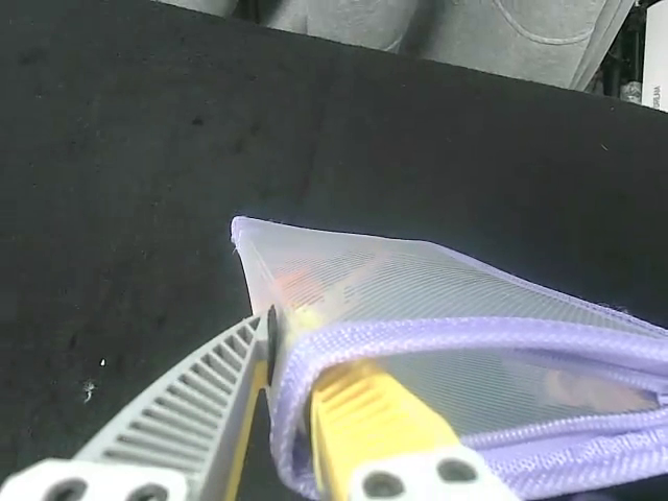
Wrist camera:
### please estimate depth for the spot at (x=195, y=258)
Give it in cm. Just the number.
32.7

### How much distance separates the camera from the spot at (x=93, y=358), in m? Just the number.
0.305

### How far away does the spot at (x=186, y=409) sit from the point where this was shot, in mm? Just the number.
90

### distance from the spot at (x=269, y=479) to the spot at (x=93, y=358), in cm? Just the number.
13.6

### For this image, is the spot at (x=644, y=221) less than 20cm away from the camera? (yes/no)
no

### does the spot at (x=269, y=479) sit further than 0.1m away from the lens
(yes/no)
yes

